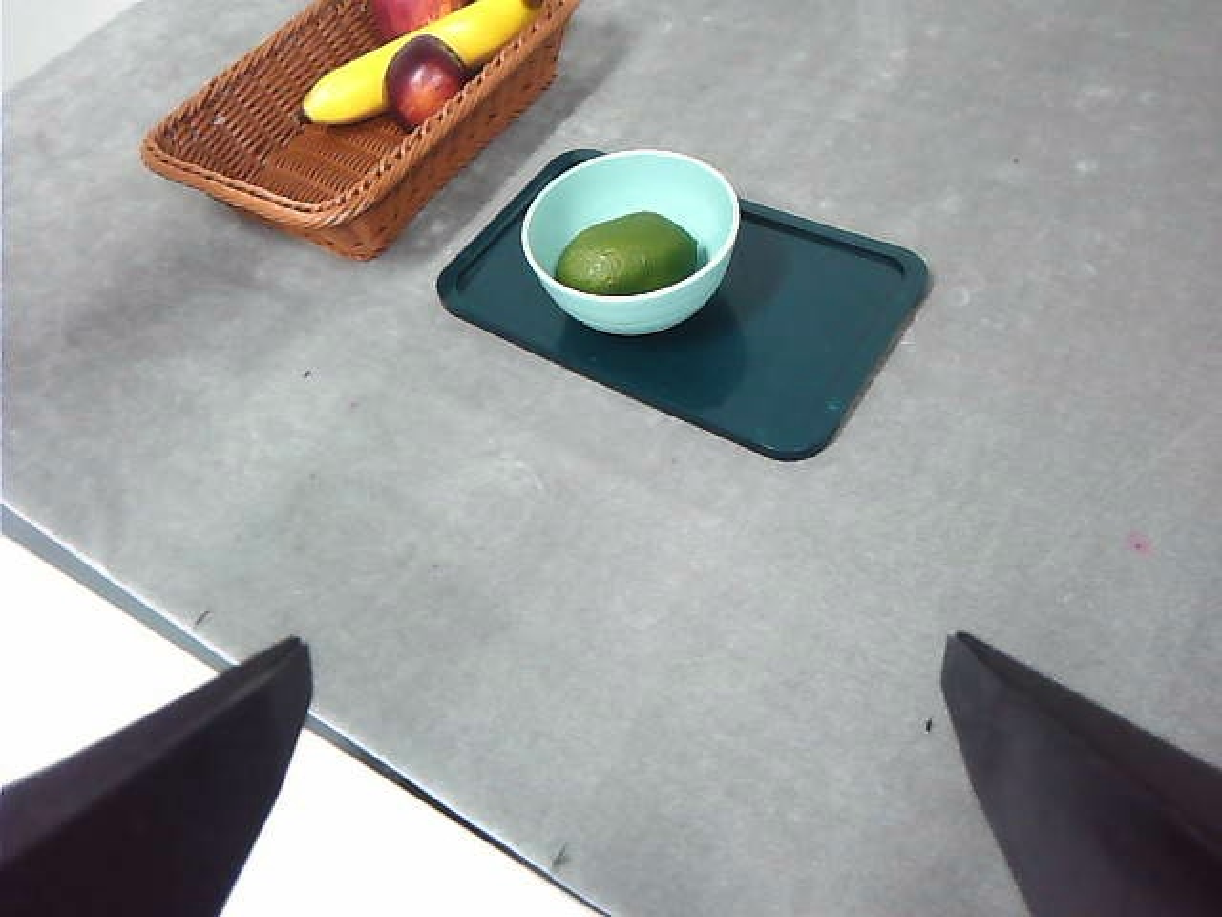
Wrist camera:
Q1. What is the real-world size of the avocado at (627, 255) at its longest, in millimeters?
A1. 79 millimeters

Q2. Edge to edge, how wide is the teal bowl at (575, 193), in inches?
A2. 4.7 inches

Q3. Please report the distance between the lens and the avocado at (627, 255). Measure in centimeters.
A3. 46.8 centimeters

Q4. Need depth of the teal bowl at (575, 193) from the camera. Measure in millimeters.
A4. 504 millimeters

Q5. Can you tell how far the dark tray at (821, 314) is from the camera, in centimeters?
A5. 49.3 centimeters

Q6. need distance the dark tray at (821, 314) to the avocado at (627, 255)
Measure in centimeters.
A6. 11.8 centimeters

